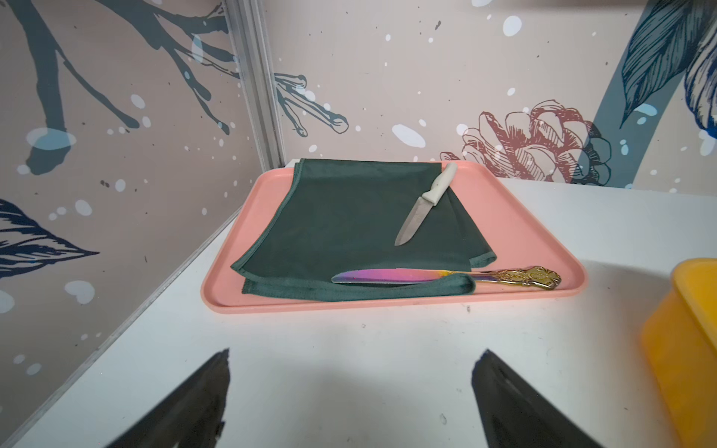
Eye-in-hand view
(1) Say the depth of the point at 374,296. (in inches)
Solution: It's 9.5 inches away.
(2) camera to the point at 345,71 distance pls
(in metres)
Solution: Close to 0.431 metres.
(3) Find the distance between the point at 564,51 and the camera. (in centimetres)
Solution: It's 36.6 centimetres away.
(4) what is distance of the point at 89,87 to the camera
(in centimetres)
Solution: About 23.4 centimetres from the camera.
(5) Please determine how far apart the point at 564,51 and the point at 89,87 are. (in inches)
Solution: Just about 22.9 inches.
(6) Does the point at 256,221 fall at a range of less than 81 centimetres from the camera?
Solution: yep
